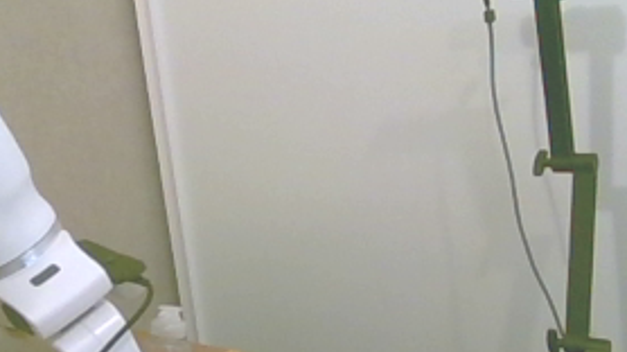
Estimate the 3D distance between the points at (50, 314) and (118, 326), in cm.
4.8
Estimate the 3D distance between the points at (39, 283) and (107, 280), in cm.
4.6
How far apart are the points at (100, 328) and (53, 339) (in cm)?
3.2
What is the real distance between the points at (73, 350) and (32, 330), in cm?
3.0
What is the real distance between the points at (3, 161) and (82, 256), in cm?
8.5
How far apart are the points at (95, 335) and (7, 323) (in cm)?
6.9
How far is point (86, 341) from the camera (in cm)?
59.9
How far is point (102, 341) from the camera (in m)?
0.603
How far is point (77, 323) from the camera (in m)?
0.605
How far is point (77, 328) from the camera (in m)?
0.603
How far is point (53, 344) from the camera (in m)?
0.599
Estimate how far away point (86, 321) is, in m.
0.606
